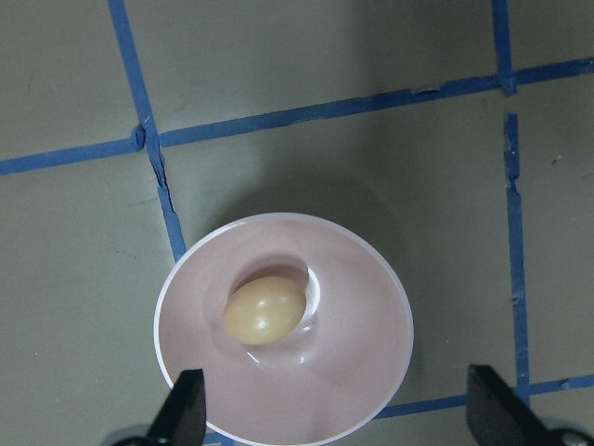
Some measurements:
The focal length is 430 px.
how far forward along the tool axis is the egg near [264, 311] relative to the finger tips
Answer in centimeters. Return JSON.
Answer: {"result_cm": 11.6}
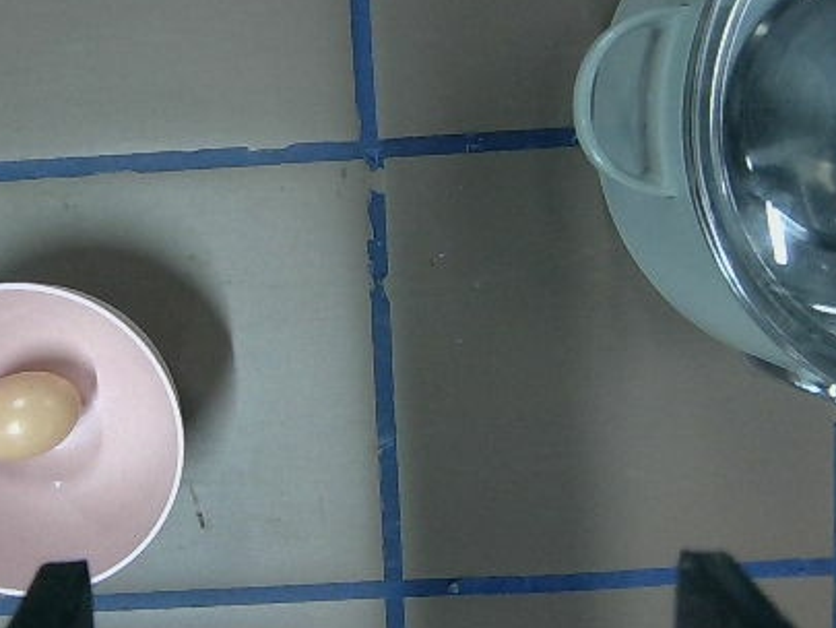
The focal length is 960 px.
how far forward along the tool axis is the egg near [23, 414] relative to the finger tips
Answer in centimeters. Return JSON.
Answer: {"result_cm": 30.3}
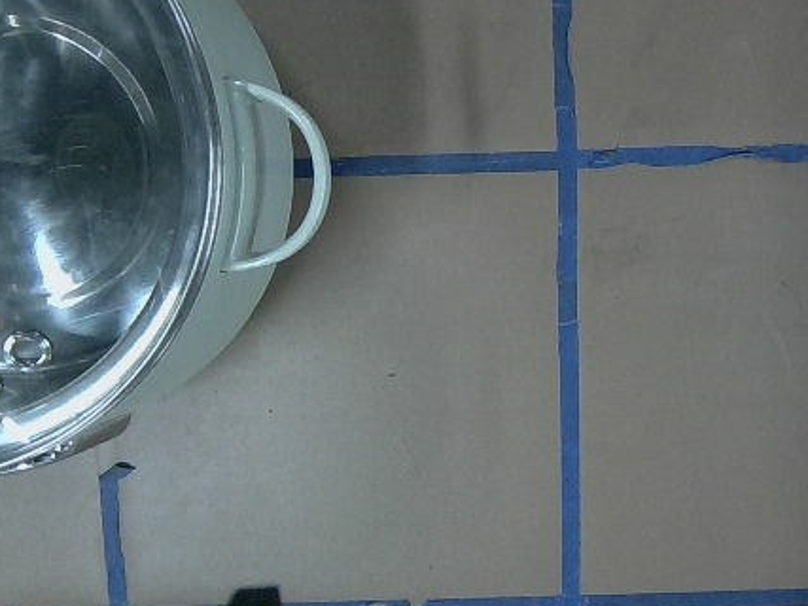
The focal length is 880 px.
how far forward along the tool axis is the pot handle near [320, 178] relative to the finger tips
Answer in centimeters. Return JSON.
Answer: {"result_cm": 18.2}
